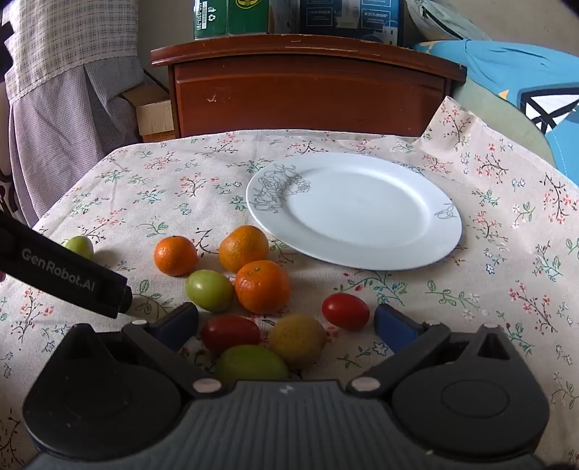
**Give me the depth of point column 197, row 282.
1. 0.039 meters 2. 0.020 meters 3. 0.076 meters 4. 0.150 meters**
4.

**Would you say point column 127, row 43 is behind point column 94, row 276, depth-wise, from the camera's view?
1. Yes 2. No**
1.

**Can you tell how far point column 218, row 30 is from the camera?
1. 0.286 meters 2. 2.114 meters 3. 1.086 meters 4. 0.557 meters**
1.

**Now determine: point column 112, row 105 or point column 219, row 298, which is farther from the camera?
1. point column 112, row 105 2. point column 219, row 298**
1.

